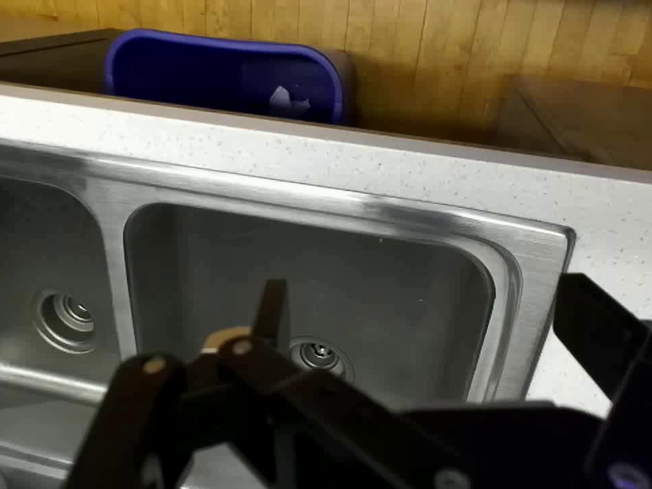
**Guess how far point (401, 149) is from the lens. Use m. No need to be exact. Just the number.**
0.39

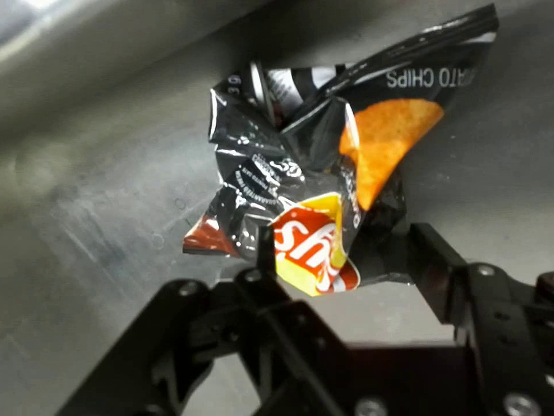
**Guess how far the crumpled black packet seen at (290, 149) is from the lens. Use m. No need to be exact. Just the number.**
0.15

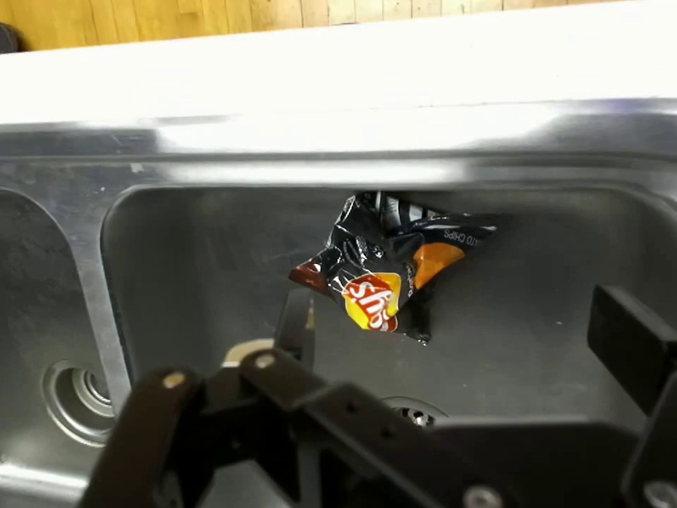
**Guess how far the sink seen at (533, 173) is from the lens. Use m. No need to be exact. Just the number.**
0.25

